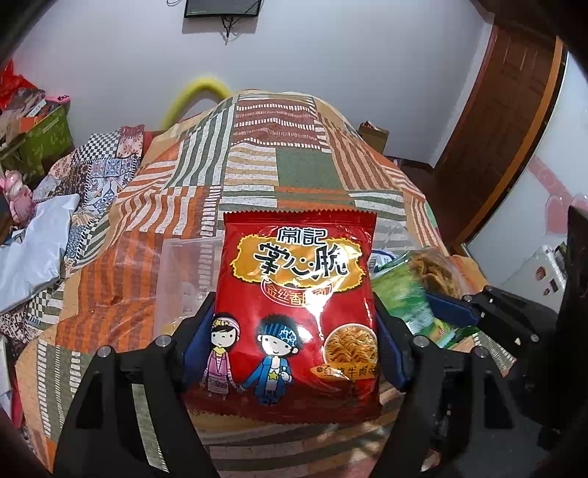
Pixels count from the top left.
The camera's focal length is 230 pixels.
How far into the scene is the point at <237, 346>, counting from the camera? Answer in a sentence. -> Its depth is about 8.4 centimetres.
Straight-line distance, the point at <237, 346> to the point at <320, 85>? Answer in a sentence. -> It comes to 154.9 centimetres.
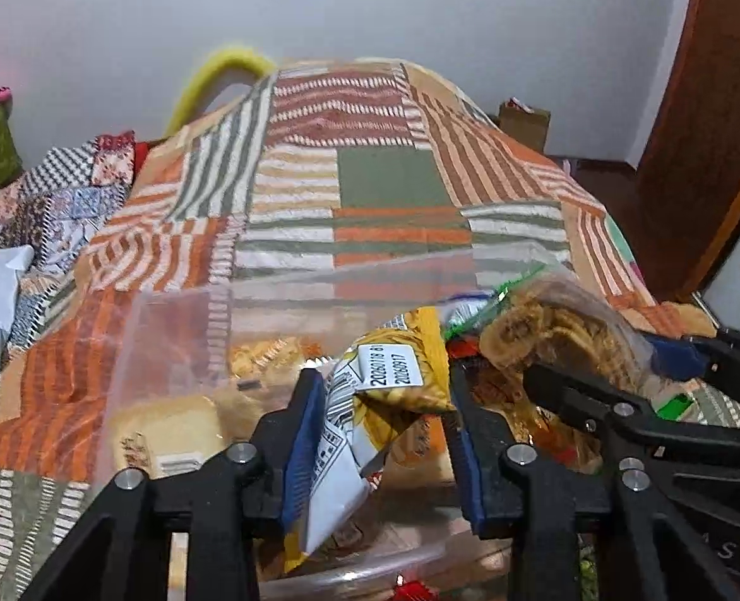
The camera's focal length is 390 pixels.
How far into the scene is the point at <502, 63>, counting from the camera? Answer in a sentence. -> Its depth is about 134.6 centimetres.
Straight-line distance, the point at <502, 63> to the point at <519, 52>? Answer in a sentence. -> It comes to 9.5 centimetres.
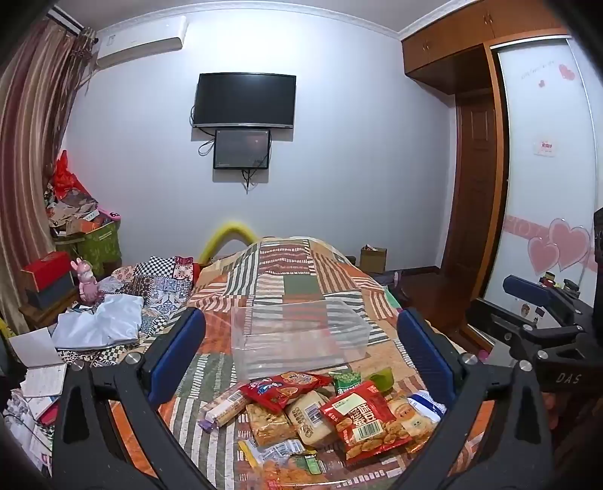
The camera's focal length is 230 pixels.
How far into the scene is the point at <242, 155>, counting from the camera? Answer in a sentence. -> Its depth is about 150.7 centimetres.
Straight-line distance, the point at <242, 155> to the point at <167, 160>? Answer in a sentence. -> It comes to 59.1 centimetres.
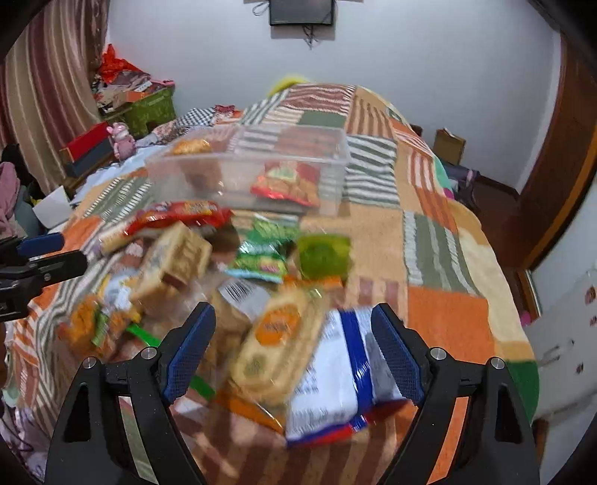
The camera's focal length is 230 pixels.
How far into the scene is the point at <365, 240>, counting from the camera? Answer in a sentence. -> Its depth is about 24.3 centimetres.
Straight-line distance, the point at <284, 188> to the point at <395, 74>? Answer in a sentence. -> It comes to 152.6 centimetres.
